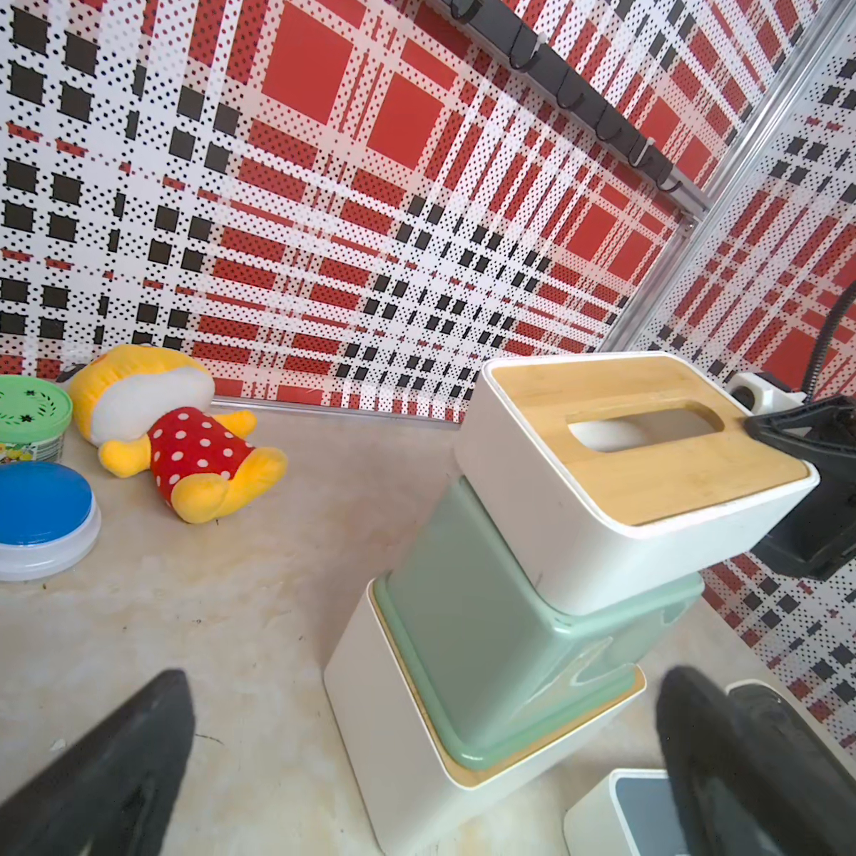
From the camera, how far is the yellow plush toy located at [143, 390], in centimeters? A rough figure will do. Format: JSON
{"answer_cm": 42}

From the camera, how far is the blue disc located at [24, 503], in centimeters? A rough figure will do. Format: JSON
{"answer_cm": 33}

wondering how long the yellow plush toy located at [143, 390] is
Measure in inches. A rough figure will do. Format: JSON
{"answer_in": 7}

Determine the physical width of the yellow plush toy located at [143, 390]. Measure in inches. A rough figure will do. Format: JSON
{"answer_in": 4}

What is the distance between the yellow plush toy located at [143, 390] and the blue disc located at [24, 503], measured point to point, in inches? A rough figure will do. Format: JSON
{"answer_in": 5}

